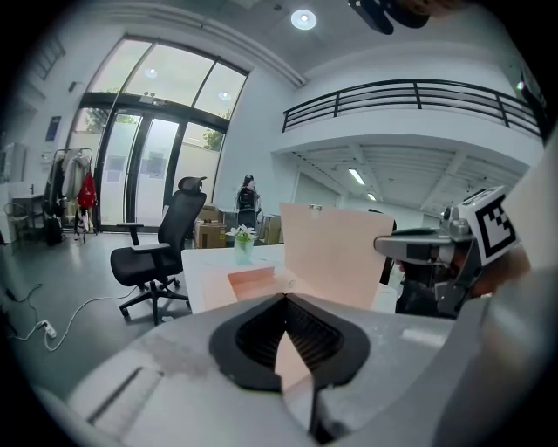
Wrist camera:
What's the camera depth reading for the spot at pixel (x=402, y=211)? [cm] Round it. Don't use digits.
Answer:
three hundred ninety-one centimetres
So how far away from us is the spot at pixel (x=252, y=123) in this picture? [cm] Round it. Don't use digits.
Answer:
two hundred fifty-six centimetres
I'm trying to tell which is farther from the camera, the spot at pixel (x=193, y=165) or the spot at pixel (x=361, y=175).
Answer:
the spot at pixel (x=361, y=175)
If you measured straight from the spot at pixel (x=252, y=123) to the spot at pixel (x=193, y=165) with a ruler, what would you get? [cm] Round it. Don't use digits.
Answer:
one hundred sixty-three centimetres
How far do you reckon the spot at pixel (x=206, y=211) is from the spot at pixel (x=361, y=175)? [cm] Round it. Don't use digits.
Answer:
four hundred twelve centimetres
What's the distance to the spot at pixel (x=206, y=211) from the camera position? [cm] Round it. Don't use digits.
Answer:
two hundred twenty-three centimetres
